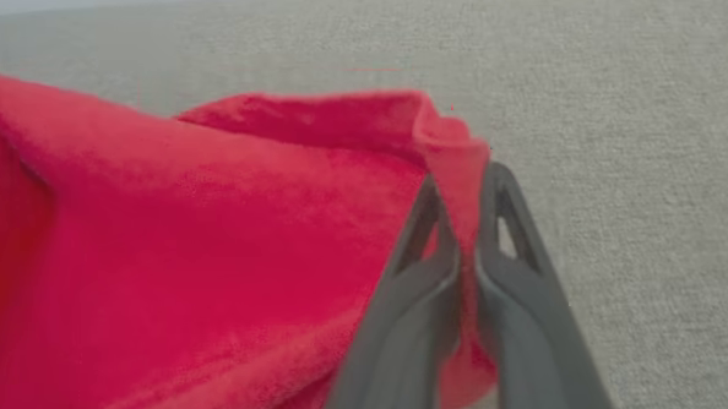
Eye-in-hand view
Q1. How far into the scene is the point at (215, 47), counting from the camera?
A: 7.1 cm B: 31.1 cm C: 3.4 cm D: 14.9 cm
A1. B

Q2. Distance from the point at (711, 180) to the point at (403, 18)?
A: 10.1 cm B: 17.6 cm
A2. B

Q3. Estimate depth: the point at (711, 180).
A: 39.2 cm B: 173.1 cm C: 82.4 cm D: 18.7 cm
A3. D

